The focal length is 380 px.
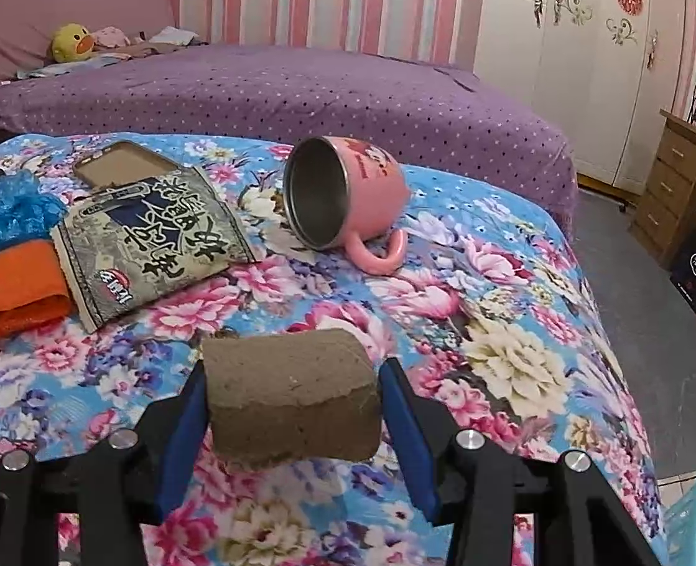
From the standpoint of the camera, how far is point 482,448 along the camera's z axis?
7.4 centimetres

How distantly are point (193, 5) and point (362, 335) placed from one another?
315.8 cm

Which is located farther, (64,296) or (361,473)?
(64,296)

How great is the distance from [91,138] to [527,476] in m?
0.530

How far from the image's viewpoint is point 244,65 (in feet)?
3.701

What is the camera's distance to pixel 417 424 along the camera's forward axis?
0.281ft

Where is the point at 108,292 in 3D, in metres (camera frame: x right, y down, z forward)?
(-0.131, 0.007, 0.182)

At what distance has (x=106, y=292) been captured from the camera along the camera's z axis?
0.596 feet

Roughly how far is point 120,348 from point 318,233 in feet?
0.516

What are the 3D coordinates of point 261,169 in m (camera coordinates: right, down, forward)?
(-0.078, -0.105, 0.335)

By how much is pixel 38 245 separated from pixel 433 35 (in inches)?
112.29

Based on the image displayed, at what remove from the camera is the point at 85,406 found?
0.140 metres

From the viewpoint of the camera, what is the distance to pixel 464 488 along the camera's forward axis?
0.068 m

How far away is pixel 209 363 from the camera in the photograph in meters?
0.111

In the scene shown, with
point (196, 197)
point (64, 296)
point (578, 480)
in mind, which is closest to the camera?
point (578, 480)

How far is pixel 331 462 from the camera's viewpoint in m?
0.149

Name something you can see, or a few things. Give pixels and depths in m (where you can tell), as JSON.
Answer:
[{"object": "brown cardboard roll", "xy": [293, 395], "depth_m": 0.109}, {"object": "pink mug", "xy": [344, 205]}, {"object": "floral table", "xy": [510, 355], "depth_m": 0.199}, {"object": "wrapper", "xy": [150, 243], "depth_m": 0.210}, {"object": "purple bed", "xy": [293, 93], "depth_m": 0.858}]

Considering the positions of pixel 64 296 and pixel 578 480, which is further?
pixel 64 296
